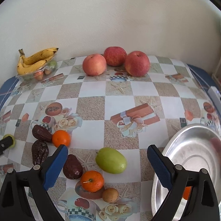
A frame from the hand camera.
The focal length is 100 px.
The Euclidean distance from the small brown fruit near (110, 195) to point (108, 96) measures 19.5 centimetres.
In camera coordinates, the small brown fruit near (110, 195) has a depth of 11.1 centimetres.
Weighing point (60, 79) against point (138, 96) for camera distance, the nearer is point (138, 96).
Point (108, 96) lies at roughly 23.5 centimetres from the camera.
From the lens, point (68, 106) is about 22.9 centimetres away.
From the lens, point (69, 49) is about 35.4 centimetres away.
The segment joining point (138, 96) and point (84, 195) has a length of 22.8 centimetres.
